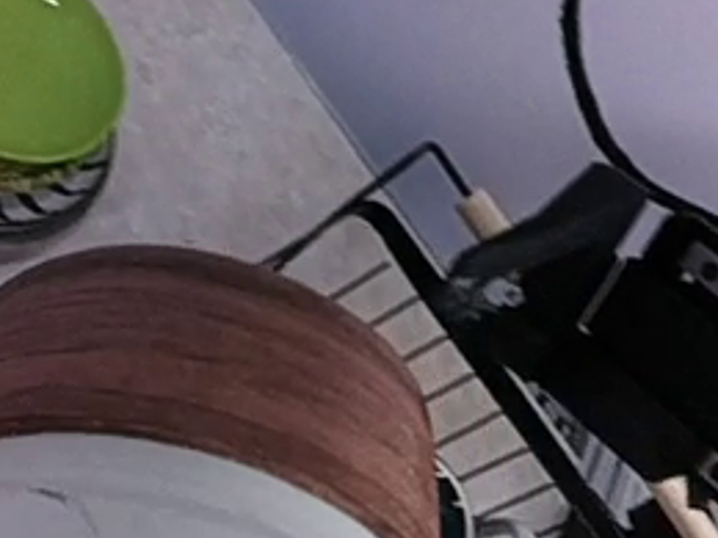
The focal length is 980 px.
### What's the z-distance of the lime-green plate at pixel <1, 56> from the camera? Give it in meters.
0.501 m

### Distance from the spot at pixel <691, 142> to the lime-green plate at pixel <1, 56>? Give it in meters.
0.540 m

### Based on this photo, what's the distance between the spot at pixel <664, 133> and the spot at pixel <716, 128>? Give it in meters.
0.045 m

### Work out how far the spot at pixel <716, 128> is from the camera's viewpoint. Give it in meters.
0.753 m

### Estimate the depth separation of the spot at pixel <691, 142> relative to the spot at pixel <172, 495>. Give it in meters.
0.693 m

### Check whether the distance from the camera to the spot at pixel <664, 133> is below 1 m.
Yes

